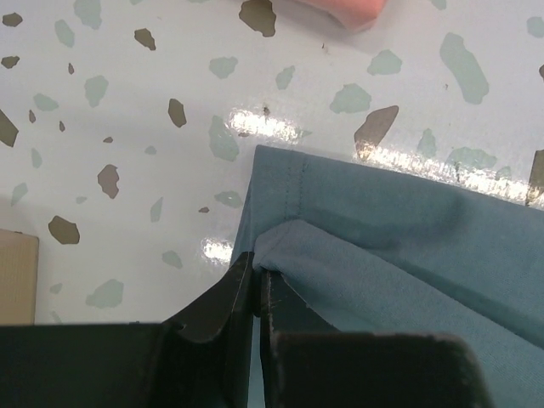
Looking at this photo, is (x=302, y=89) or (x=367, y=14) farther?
(x=302, y=89)

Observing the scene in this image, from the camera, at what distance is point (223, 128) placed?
15.7 cm

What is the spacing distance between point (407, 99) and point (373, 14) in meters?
0.04

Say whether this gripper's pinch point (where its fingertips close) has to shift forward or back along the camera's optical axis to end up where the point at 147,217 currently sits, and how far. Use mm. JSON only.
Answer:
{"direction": "forward", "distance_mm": 20}

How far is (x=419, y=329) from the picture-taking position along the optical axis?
13.5 centimetres

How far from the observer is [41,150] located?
17.2cm

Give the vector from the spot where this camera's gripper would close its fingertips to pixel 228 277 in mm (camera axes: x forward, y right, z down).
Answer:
(-37, -8, -1)

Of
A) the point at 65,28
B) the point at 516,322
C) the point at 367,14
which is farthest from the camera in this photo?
the point at 65,28

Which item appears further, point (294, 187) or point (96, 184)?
point (96, 184)

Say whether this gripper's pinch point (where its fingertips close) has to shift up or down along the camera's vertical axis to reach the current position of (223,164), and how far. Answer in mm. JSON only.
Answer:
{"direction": "up", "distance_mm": 45}

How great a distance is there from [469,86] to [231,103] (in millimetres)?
105

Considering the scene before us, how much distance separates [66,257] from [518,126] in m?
0.23

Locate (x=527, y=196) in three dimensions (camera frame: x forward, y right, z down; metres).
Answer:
(0.143, 0.109, -0.004)

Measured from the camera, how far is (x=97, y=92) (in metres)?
0.16

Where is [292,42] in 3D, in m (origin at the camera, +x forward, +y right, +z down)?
(0.148, 0.007, -0.074)

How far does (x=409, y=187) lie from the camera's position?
0.14 metres

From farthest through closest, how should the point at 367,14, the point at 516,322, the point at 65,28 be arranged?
1. the point at 65,28
2. the point at 516,322
3. the point at 367,14

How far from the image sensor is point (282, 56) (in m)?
0.15

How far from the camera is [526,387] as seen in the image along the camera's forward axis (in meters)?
0.14

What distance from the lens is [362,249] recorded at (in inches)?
5.58

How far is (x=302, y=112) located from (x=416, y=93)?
50 mm

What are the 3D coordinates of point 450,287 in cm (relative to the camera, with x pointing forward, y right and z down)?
(14.1, 7.5, 3.5)

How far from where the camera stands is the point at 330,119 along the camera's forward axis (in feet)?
0.49

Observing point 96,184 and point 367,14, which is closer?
point 367,14

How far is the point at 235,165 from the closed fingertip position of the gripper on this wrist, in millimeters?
47

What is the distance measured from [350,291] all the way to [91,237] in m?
0.14

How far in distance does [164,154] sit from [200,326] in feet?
0.37
